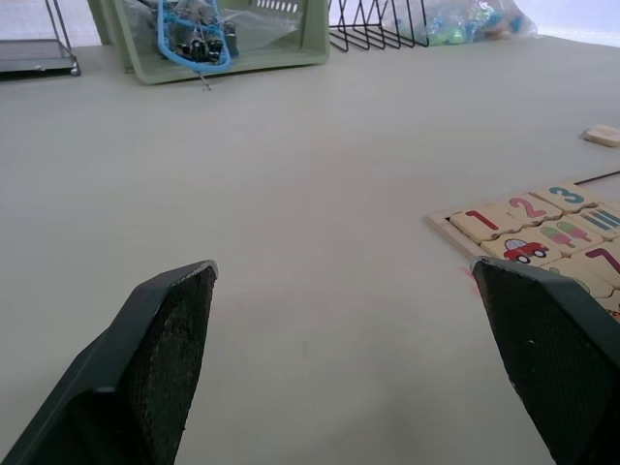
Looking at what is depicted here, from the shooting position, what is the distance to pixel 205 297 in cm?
9.3

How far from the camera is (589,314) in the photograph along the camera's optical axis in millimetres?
66

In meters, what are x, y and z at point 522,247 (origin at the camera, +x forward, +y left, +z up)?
(0.211, -0.117, -0.009)

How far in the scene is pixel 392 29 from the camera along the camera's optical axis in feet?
2.386

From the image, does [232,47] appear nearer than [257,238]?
No

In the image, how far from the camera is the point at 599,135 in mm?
347

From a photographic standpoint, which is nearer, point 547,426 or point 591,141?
point 547,426

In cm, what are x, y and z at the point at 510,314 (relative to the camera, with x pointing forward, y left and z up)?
(8.5, -4.4, -1.9)

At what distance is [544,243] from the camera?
0.704ft

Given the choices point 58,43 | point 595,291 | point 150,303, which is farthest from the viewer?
point 58,43

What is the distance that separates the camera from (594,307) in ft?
0.220

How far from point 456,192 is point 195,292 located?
0.218 m

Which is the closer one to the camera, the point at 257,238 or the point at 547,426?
the point at 547,426

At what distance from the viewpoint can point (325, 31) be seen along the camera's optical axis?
0.523 meters

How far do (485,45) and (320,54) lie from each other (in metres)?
0.353

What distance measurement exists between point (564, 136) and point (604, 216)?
0.143 m

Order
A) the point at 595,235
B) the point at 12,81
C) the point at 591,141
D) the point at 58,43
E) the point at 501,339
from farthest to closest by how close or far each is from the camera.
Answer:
the point at 58,43 → the point at 12,81 → the point at 591,141 → the point at 595,235 → the point at 501,339

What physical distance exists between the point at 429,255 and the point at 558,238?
8.1 centimetres

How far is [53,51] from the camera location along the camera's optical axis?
0.453m

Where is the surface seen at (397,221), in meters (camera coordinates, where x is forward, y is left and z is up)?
(0.229, -0.051, 0.006)

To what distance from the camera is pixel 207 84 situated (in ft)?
1.380

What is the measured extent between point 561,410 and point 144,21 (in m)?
0.499

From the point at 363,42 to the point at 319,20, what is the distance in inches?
5.81
